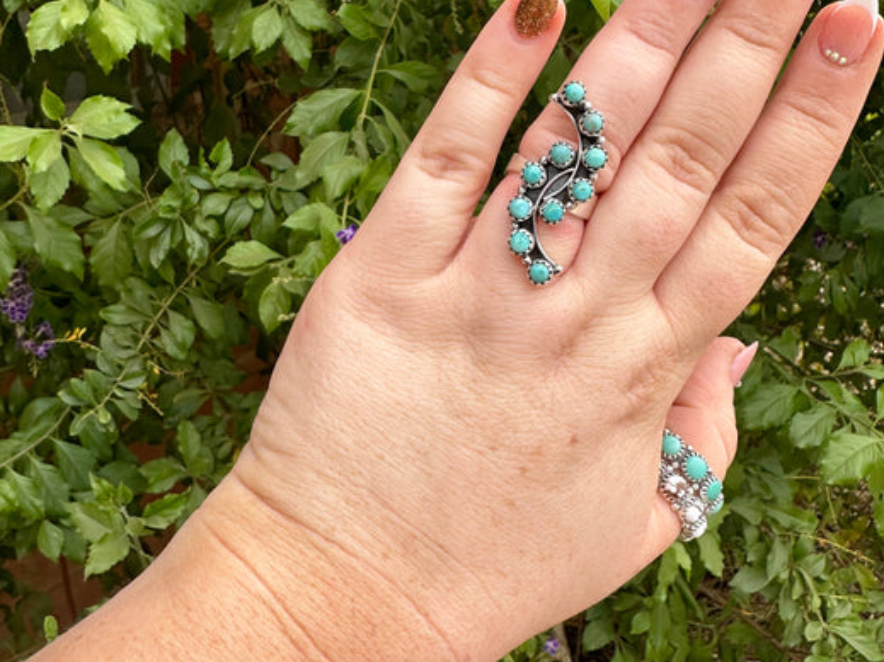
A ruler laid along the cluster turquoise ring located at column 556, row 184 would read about 0.042 metres.
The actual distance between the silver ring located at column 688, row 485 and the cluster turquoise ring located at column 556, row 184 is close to 0.091 metres.
